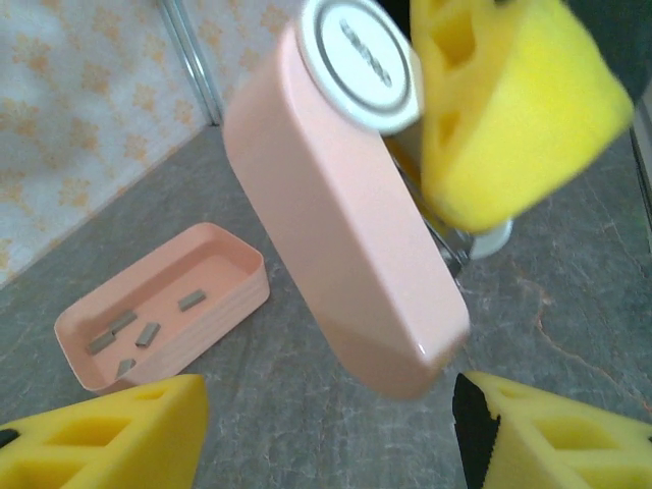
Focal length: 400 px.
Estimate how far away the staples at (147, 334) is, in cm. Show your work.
True size ≈ 2.6 cm
Endpoints: (140, 347), (155, 322)
Size in the image = sqrt((155 - 140)^2 + (347 - 322)^2) = 29 px
Distance from the camera = focal length * true size / size in the image = 400 * 2.6 / 29 = 35.9 cm
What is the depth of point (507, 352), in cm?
29.8
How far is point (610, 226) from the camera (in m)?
0.37
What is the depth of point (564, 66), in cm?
6.2
